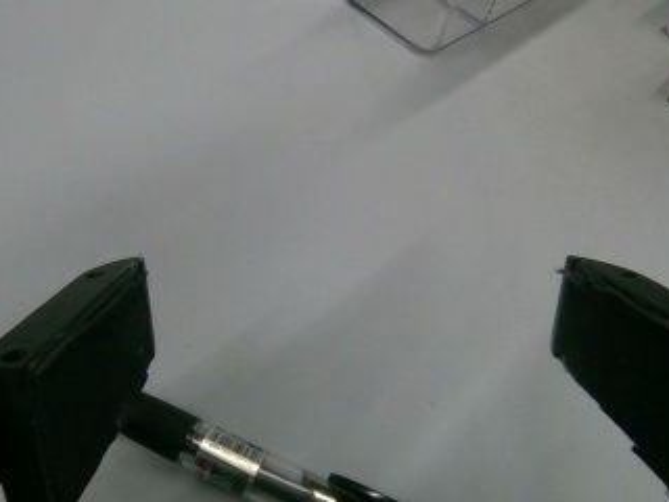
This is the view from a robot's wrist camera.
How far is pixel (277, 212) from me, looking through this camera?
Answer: Pixel (277, 212) sits about 15.7 centimeters away.
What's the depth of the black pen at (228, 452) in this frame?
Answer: I'd say 10.6 centimeters.
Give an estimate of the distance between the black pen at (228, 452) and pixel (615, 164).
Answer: Roughly 18.3 centimeters in a straight line.
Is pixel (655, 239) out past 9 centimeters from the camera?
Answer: yes
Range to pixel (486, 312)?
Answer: The camera is 14.8 centimeters from pixel (486, 312).
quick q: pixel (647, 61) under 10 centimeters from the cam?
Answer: no
